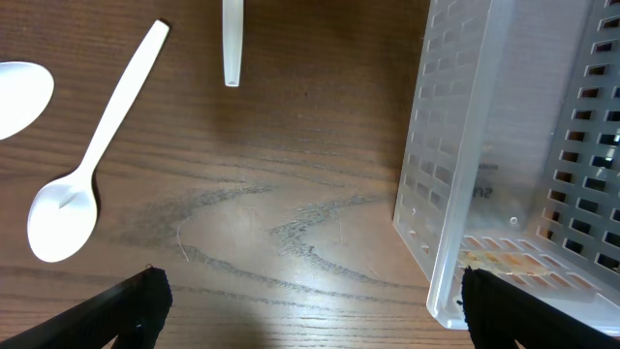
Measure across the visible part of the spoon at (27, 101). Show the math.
Physical size: about 3.5 cm
Opposite edges: (27, 62), (27, 125)
Size in the image = 125 - 62 = 63 px
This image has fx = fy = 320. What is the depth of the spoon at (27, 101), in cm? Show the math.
Depth = focal length * physical size / size in the image = 320 * 3.5 / 63 = 17.8 cm
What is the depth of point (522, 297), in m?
0.072
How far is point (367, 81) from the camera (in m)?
0.197
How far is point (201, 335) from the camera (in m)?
0.223
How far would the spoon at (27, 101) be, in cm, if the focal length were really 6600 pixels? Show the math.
Depth = focal length * physical size / size in the image = 6600 * 3.5 / 63 = 366.7 cm
